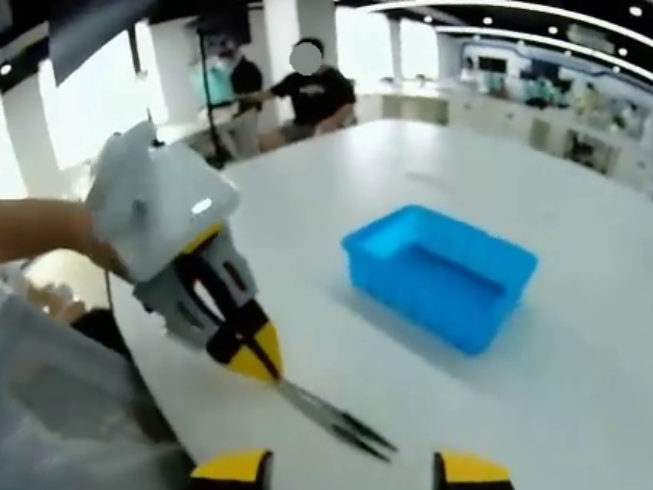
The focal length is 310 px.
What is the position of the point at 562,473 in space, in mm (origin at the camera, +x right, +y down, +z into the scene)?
(170, 156, 126)

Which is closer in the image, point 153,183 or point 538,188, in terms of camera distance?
point 153,183

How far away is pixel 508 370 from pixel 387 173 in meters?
0.49

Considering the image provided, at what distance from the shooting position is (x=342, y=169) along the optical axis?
0.68 metres

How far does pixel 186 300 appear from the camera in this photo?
0.618 ft

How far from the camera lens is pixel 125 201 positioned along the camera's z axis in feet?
0.40

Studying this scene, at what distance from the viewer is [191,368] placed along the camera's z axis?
0.26m

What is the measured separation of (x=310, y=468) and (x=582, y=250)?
1.533 feet

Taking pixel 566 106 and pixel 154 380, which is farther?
pixel 566 106

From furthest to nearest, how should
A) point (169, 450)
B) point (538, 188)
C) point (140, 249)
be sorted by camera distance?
point (538, 188) → point (169, 450) → point (140, 249)

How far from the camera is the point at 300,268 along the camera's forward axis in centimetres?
37.5

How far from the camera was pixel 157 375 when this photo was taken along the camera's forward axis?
0.25 meters

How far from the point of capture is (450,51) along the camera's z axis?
4.35 metres

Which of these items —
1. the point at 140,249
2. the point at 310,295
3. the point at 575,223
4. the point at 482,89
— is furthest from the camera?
the point at 482,89

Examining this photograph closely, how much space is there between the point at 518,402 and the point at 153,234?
0.27 m

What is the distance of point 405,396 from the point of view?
21.3 cm

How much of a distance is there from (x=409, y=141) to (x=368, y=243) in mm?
640

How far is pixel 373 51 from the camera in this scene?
4.21 m

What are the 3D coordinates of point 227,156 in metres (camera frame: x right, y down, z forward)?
(-0.792, -0.734, 2.337)

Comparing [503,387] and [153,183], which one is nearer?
[153,183]

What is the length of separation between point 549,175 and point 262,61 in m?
4.07

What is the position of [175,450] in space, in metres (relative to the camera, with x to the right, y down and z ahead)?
(-0.133, 0.163, 0.194)

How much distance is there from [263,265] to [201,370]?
6.45 inches
